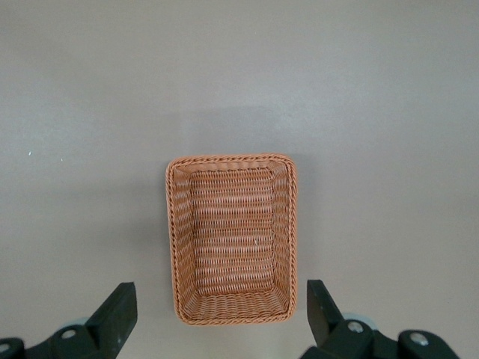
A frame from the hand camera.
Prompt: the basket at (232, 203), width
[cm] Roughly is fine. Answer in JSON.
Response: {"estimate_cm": 24}

